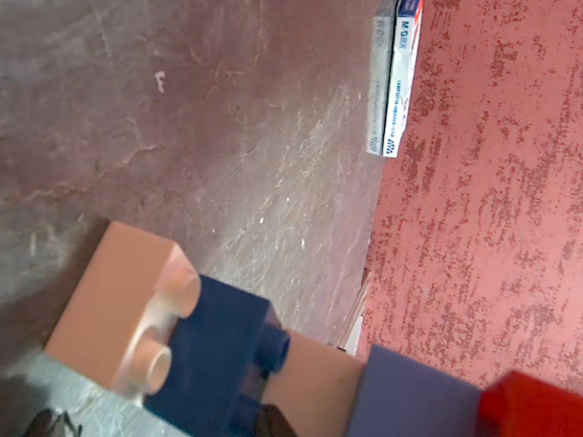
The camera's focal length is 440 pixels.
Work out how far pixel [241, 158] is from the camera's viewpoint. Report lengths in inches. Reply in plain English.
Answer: Pixel [241, 158] appears at a camera distance of 6.9 inches.
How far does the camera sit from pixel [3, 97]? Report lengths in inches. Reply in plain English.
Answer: Pixel [3, 97] appears at a camera distance of 2.5 inches.
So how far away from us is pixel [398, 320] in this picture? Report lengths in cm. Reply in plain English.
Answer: The estimated depth of pixel [398, 320] from the camera is 81.1 centimetres.
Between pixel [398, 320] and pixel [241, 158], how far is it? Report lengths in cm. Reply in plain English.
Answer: As the crow flies, pixel [241, 158] to pixel [398, 320] is 68.1 centimetres.
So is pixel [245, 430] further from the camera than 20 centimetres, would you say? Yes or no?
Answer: no
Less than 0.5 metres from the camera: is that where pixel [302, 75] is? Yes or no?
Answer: yes
